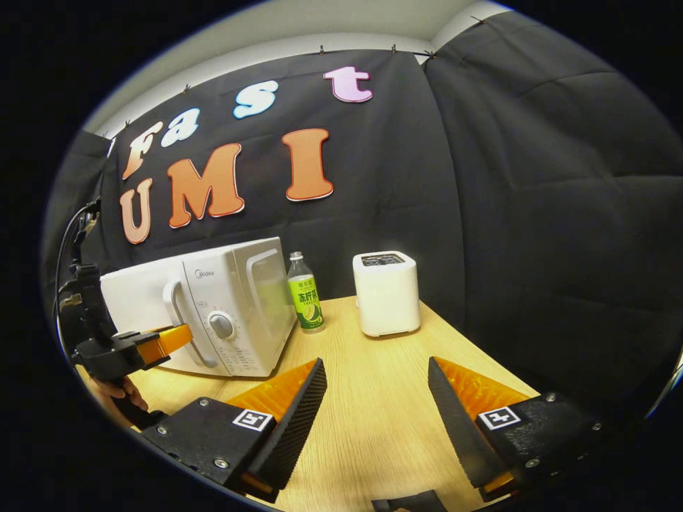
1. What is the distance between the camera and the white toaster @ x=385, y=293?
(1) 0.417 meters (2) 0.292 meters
(1) 0.417 meters
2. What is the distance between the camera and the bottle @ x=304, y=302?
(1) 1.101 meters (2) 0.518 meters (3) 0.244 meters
(2) 0.518 meters
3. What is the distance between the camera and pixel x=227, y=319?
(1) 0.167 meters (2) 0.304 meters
(2) 0.304 meters
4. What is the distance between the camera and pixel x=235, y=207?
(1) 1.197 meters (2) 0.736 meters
(2) 0.736 meters
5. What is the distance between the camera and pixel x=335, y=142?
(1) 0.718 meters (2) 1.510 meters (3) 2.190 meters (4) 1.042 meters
(1) 0.718 meters
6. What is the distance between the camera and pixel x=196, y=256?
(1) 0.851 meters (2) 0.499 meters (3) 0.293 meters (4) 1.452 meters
(3) 0.293 meters
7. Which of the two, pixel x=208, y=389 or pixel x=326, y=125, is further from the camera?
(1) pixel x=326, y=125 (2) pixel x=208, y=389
(1) pixel x=326, y=125
